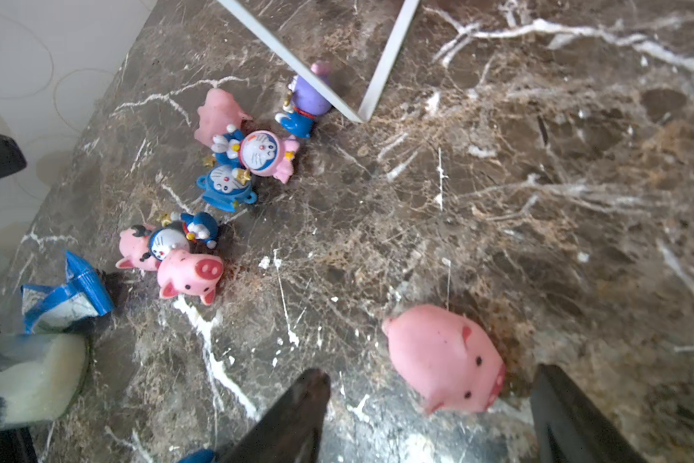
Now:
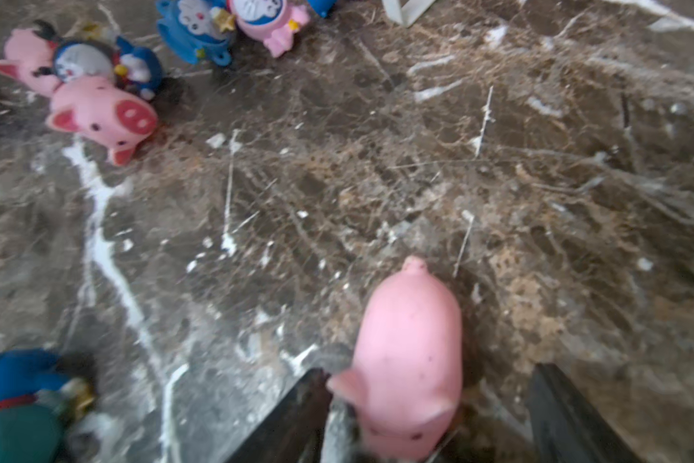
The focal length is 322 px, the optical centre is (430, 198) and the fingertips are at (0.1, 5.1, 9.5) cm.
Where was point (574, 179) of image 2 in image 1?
[516, 204]
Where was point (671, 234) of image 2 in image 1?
[599, 225]
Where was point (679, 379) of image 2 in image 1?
[626, 342]
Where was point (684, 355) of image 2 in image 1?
[626, 322]
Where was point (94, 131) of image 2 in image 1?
[188, 289]
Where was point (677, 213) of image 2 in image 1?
[600, 205]
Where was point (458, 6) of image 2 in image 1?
[400, 88]
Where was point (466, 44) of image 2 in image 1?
[413, 119]
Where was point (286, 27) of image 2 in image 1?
[284, 159]
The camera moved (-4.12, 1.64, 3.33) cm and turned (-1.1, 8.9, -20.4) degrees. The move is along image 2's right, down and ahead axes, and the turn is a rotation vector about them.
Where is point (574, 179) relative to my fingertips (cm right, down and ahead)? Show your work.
In image 1: (516, 204)
Lens distortion: small
Corrected for the turn = (516, 204) rotated by (1.1, -8.9, 20.4) degrees = (459, 218)
Parallax in x = 459 - 574 = -115 px
Pixels from centre = 459 - 430 = 29 px
Depth = (focal length * move right - pixels from centre * move ahead) / parallax = (322 * (-4.12) - 29 * 3.33) / (-115) = (-1326.64 - 96.57) / (-115) = -1423.21 / (-115) = 12.4 cm
Right of the camera = (x - centre x) * depth / focal length = (574 - 430) * 12.4 / 322 = 5.5 cm
Down from the camera = (y - centre y) * depth / focal length = (179 - 198) * 12.4 / 322 = -0.7 cm
Offset = (right, down, depth) - fingertips = (5.5, -0.7, 12.4) - (0.1, 5.1, 9.5) = (5.4, -5.8, 2.9) cm
If I closed now, would that point be between the fingertips? no
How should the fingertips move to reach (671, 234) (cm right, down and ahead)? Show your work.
In image 1: (599, 225)
Lens distortion: small
Corrected for the turn = (599, 225) rotated by (1.1, -8.9, 20.4) degrees = (523, 262)
Parallax in x = 523 - 671 = -148 px
Pixels from centre = 523 - 430 = 93 px
Depth = (focal length * move right - pixels from centre * move ahead) / parallax = (322 * (-4.12) - 93 * 3.33) / (-148) = (-1326.64 - 309.69) / (-148) = -1636.33 / (-148) = 11.1 cm
Right of the camera = (x - centre x) * depth / focal length = (671 - 430) * 11.1 / 322 = 8.3 cm
Down from the camera = (y - centre y) * depth / focal length = (234 - 198) * 11.1 / 322 = 1.2 cm
Offset = (right, down, depth) - fingertips = (8.3, 1.2, 11.1) - (0.1, 5.1, 9.5) = (8.2, -3.9, 1.6) cm
If I closed now, would that point be between the fingertips? no
